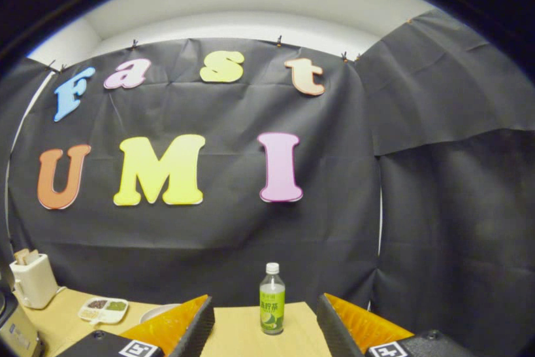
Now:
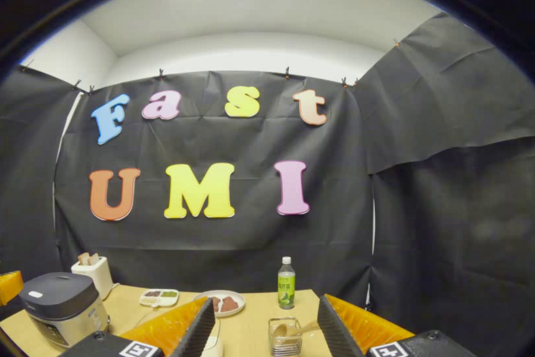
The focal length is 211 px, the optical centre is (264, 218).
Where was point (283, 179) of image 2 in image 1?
[268, 155]
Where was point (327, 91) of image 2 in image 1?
[325, 62]
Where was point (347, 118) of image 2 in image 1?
[348, 92]
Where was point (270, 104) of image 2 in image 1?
[256, 70]
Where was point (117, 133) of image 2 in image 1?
[74, 107]
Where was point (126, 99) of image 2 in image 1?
[92, 71]
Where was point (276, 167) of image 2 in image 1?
[260, 139]
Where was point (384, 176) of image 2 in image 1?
[396, 158]
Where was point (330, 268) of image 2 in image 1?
[328, 271]
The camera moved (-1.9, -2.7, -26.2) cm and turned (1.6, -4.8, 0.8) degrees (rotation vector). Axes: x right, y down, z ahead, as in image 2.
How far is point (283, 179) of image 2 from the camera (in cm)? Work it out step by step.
In image 1: (268, 155)
Lens distortion: too large to triangulate
Estimated depth ≈ 102.7 cm
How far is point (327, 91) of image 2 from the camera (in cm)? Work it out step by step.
In image 1: (325, 62)
Lens distortion: too large to triangulate
Estimated depth ≈ 104.9 cm
